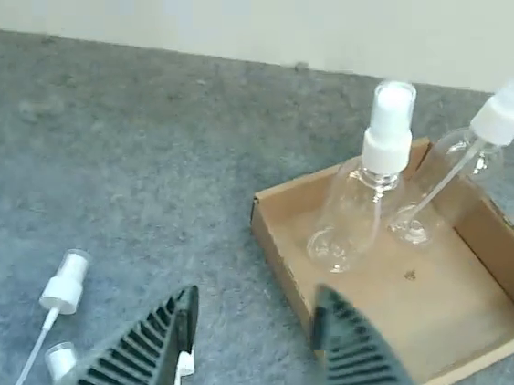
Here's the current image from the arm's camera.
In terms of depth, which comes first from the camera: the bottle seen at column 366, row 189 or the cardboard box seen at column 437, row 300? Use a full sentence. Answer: Between the bottle seen at column 366, row 189 and the cardboard box seen at column 437, row 300, the one closer to the camera is the bottle.
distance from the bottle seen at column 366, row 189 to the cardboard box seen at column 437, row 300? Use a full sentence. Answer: The segment joining the bottle seen at column 366, row 189 and the cardboard box seen at column 437, row 300 has a length of 4.6 inches.
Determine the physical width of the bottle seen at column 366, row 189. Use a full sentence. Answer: Width-wise, the bottle seen at column 366, row 189 comes in at 1.5 inches.
